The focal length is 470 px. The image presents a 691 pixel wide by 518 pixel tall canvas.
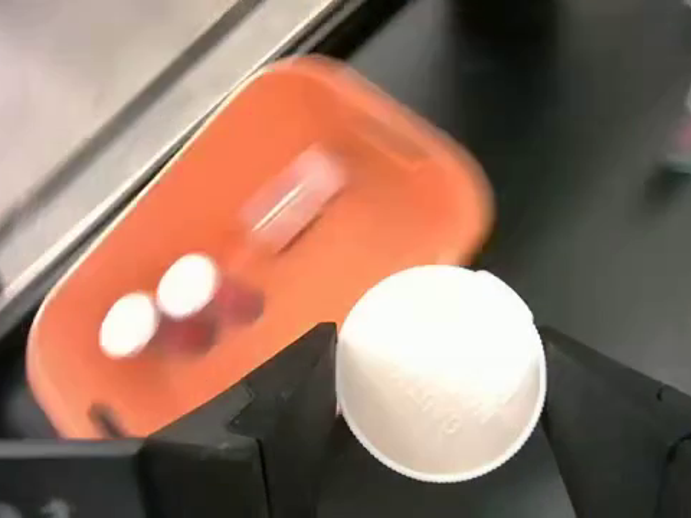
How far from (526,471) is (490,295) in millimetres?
168

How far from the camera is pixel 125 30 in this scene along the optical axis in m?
1.597

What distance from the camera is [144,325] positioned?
0.240m

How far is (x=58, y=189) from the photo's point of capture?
1482mm

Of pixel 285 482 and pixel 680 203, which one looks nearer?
pixel 285 482

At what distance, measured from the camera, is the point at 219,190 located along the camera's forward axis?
0.264 meters

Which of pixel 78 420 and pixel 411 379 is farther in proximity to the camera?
pixel 78 420

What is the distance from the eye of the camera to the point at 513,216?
259 mm

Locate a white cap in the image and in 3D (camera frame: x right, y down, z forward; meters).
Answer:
(442, 370), at (0.021, 0.024, 0.100)

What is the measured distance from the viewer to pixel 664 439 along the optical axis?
2.22 inches

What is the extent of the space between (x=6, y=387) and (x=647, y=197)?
0.426 metres

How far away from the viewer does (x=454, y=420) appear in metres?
0.098

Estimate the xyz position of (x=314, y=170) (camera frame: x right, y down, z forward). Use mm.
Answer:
(-17, -51, 275)

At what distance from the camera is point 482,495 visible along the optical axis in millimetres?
228

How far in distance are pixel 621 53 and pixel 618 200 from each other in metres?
0.095

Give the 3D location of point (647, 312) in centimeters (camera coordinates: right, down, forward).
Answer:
(15.6, 2.8, 22.5)

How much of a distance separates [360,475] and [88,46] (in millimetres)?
1817

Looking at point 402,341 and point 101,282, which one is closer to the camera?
point 402,341
